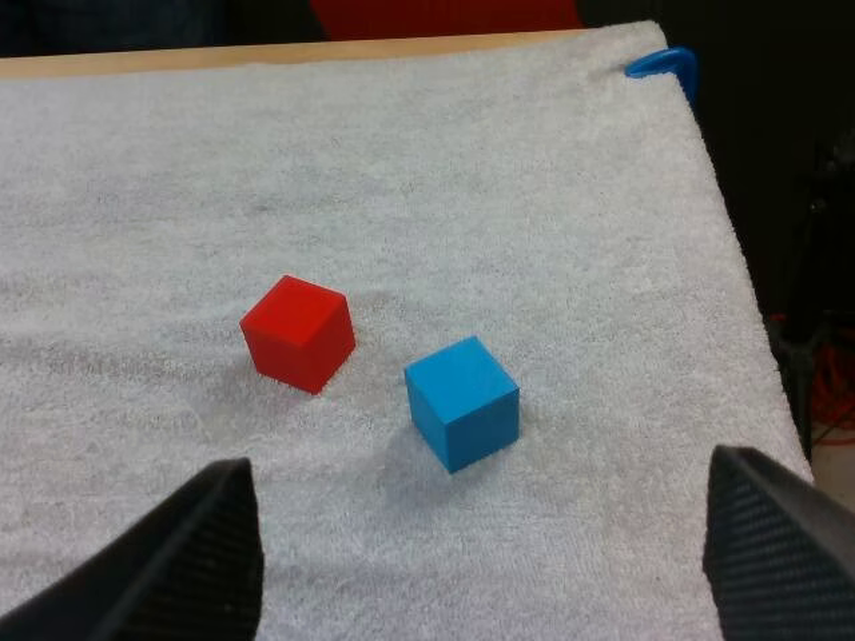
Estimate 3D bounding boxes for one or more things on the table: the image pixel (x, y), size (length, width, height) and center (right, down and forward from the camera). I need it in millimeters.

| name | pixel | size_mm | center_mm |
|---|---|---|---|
| blue cube | [462, 402] | [40, 39, 39] | [15, 41, 370] |
| red cube | [299, 333] | [43, 42, 32] | [-64, 9, 414] |

